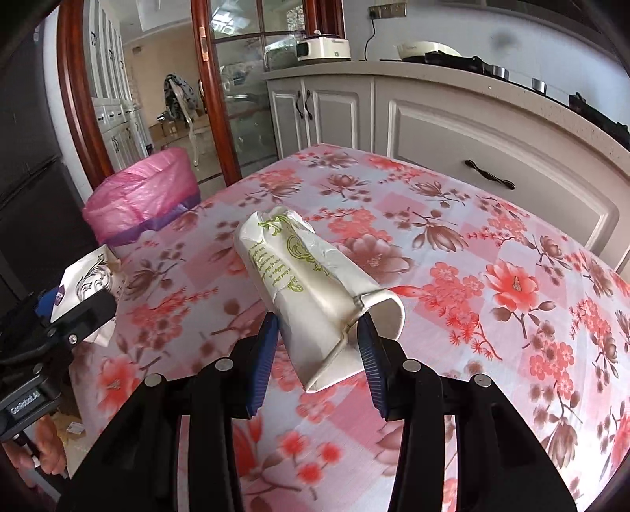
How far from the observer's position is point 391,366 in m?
0.07

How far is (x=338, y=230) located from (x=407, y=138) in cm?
44.9

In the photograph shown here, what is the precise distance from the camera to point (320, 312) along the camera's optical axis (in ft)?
0.34

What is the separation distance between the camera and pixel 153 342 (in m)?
0.18

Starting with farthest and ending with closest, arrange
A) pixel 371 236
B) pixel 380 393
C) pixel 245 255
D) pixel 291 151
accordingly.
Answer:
pixel 291 151
pixel 371 236
pixel 245 255
pixel 380 393

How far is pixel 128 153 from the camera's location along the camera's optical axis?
60.01 inches

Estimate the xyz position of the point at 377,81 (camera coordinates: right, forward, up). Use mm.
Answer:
(163, 511, 481)

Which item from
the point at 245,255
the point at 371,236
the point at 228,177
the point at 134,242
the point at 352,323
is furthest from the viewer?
the point at 228,177

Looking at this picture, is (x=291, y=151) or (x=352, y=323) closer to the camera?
(x=352, y=323)

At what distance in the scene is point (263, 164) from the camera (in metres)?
1.48

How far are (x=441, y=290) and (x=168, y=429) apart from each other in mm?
221

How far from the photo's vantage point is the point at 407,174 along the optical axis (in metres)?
0.37

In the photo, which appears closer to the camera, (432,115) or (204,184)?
(432,115)

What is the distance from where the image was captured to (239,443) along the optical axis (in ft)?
0.41

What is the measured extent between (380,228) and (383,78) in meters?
0.50

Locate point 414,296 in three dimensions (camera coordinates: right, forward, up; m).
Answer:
(0.086, 0.201, -0.032)

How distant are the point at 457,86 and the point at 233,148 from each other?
125.3 cm

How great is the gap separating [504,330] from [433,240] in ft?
0.42

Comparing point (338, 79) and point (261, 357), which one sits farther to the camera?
point (338, 79)

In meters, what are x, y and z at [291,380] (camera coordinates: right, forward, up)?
(-0.018, 0.159, -0.086)

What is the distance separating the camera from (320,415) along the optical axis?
139mm

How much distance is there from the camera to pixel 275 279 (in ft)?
0.37

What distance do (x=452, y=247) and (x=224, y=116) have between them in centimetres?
133.6
